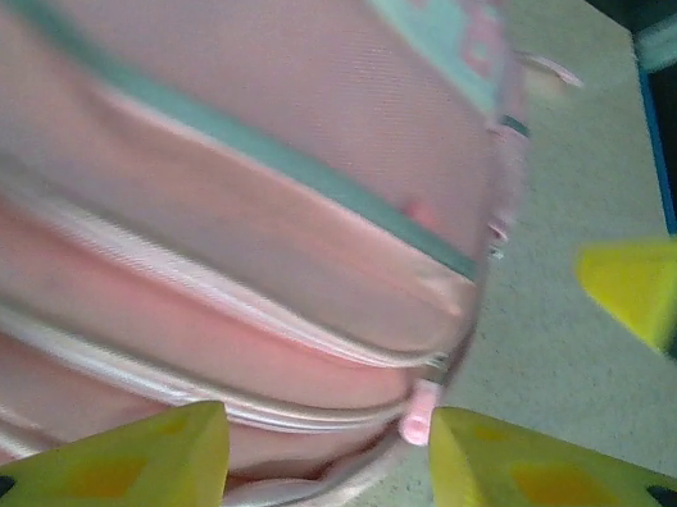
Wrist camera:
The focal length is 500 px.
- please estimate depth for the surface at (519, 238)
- 446 mm
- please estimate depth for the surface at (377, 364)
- 187 mm
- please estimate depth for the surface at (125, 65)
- 151 mm
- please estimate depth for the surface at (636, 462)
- 494 mm
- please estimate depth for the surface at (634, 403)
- 513 mm
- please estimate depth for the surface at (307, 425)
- 184 mm
